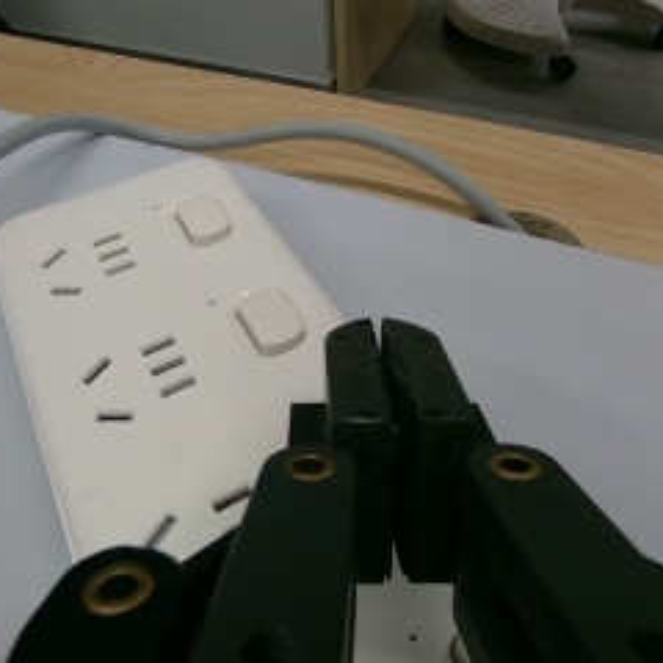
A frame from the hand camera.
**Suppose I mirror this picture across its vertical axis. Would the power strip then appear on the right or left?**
right

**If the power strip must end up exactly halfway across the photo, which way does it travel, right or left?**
right

